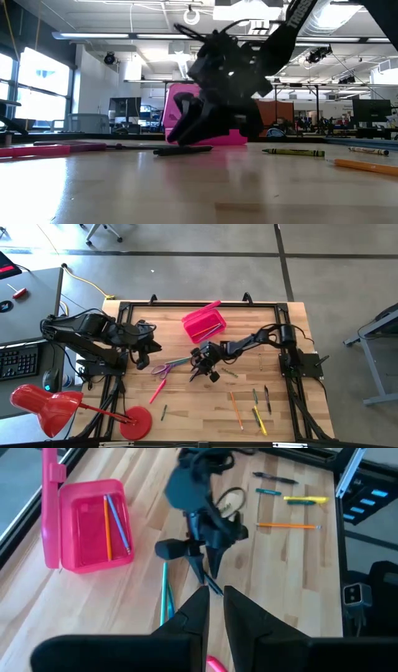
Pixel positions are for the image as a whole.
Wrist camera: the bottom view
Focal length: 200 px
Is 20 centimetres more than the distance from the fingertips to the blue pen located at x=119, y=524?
no
